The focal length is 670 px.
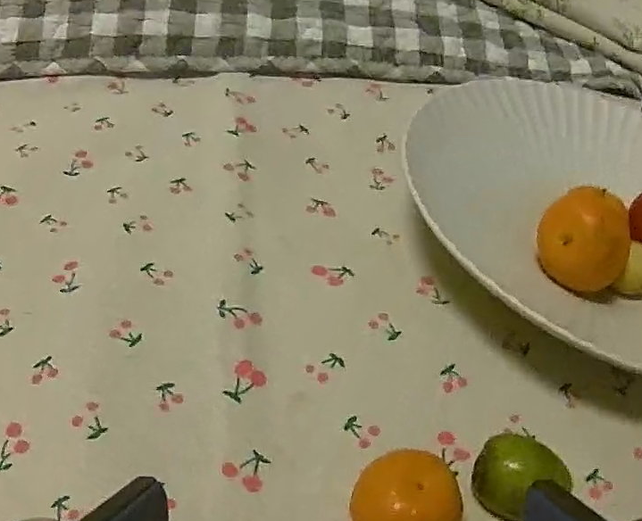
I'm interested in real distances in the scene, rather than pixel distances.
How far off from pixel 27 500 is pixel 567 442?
0.191 meters

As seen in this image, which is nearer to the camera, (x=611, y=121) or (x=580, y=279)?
(x=580, y=279)

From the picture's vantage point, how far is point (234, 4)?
15.29 inches

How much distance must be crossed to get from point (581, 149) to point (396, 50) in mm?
129

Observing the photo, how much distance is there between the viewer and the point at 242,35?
38.4cm

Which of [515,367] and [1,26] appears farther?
[1,26]

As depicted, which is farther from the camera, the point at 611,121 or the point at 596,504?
the point at 611,121

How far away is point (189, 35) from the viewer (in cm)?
37.7

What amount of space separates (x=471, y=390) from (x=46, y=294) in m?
0.171

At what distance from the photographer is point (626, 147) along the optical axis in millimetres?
349

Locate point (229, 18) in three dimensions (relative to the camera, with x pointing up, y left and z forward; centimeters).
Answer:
(14.8, 5.6, 38.5)

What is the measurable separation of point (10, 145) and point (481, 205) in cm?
24.0

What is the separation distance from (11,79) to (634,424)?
1.247 ft

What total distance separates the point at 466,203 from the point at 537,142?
8.4 cm

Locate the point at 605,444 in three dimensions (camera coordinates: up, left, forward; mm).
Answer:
(-68, -108, 229)

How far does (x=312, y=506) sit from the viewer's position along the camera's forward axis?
0.660 ft

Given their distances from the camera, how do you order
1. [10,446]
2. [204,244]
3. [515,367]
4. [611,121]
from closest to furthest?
[10,446], [515,367], [204,244], [611,121]

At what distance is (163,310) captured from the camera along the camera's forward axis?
252mm

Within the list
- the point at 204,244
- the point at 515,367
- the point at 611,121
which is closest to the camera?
the point at 515,367

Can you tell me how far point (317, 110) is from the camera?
1.219 ft

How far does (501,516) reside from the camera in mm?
204

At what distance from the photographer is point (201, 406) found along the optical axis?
0.223 metres

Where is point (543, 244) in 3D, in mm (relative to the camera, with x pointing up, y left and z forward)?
(8, -94, 273)
